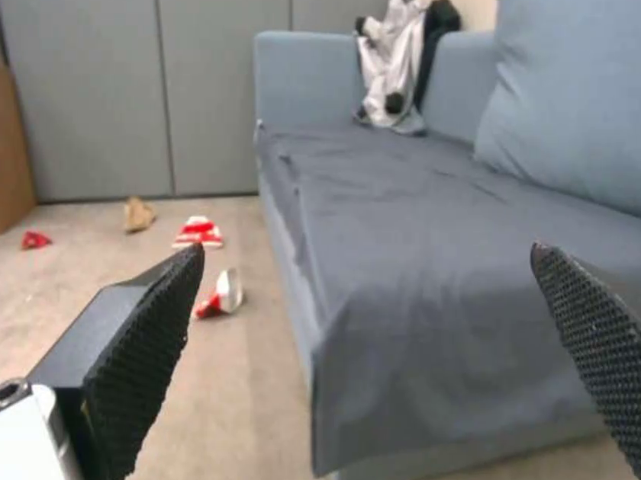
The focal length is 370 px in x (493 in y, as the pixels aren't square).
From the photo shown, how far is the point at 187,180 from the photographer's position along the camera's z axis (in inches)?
70.89

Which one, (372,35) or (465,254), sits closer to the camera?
(465,254)

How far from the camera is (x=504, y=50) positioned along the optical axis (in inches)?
37.74

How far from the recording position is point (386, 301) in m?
0.442

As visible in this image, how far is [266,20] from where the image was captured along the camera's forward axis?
5.530ft

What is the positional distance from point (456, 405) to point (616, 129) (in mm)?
546

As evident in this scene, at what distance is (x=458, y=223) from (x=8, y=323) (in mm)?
1075

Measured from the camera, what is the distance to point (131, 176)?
173.6 centimetres

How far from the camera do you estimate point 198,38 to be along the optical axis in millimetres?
1644

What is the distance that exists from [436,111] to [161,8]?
116.4 cm

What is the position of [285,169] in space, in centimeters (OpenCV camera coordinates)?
(-8.2, -12.6, 90.1)

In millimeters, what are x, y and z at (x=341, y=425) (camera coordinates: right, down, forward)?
(26, 170, 452)

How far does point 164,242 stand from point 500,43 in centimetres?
119.8

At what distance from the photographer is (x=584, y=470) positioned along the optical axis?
62.7cm

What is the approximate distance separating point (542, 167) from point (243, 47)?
1.318 meters

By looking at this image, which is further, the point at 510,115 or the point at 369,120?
the point at 369,120

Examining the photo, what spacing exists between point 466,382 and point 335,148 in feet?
2.390

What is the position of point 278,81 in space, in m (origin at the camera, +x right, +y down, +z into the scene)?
(-0.179, -0.515, 1.638)

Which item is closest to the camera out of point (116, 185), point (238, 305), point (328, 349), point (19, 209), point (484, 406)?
point (328, 349)

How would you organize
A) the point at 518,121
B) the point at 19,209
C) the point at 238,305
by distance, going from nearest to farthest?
the point at 518,121 → the point at 238,305 → the point at 19,209

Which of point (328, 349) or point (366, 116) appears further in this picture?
point (366, 116)

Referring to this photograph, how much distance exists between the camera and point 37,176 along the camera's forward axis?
1.638m

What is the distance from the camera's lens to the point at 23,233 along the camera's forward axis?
1.412m
